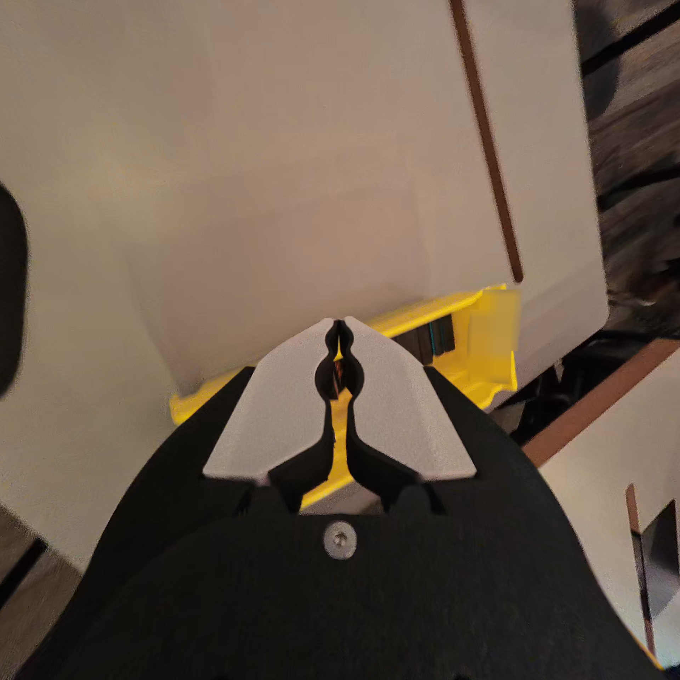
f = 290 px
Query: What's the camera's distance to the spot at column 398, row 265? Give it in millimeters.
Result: ~328 mm
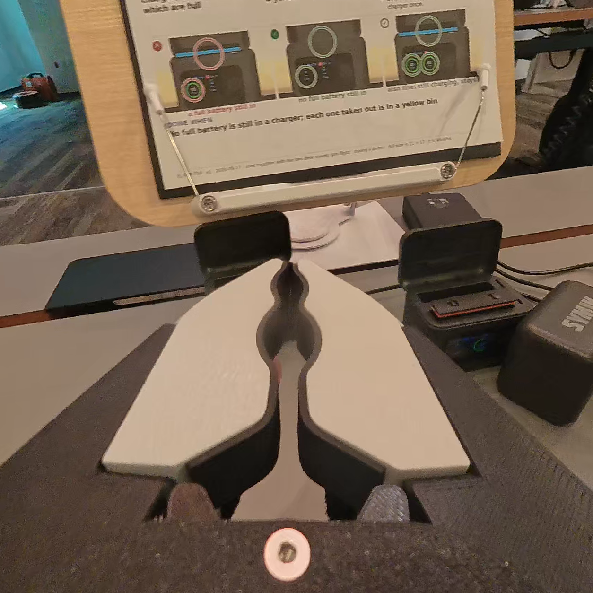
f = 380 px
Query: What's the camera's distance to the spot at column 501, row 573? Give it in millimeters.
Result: ~48 mm
